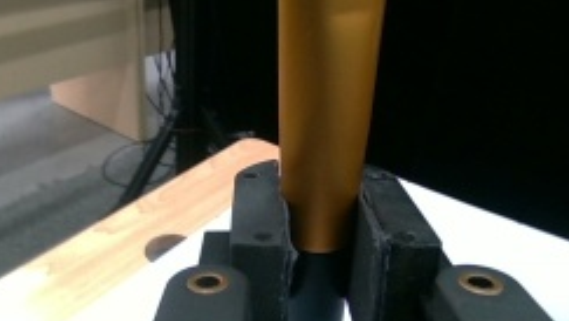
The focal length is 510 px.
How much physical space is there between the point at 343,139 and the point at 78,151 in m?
2.00

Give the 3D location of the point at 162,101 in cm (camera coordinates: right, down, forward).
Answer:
(-48.6, -23.0, 202.5)

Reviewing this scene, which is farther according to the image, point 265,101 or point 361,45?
point 265,101

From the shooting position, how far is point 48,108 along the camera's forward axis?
86.74 inches

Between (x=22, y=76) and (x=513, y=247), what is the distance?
1.51 m

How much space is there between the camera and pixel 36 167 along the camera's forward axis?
5.872ft

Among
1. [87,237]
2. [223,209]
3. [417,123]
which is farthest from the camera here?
[417,123]

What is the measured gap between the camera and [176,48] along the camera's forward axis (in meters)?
1.52

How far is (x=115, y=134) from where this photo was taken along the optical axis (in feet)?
6.74

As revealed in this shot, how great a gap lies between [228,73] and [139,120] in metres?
0.67

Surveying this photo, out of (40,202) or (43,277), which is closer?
(43,277)

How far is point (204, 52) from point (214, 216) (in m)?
1.05

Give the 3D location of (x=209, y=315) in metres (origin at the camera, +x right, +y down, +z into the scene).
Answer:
(-0.010, 0.020, 0.064)

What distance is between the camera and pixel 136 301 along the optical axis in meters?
0.40

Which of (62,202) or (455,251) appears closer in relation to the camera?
(455,251)

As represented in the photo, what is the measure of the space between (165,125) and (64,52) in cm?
40.4

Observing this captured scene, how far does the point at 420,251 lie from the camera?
7.7 centimetres

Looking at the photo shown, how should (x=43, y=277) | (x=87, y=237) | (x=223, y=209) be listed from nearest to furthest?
(x=43, y=277) < (x=87, y=237) < (x=223, y=209)

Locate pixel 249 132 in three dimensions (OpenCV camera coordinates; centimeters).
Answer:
(-10.6, -8.1, 151.3)

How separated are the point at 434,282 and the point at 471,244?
462 millimetres

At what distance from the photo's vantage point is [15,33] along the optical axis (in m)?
1.49

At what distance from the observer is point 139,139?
6.660ft

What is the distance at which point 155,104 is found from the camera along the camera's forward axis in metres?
2.05
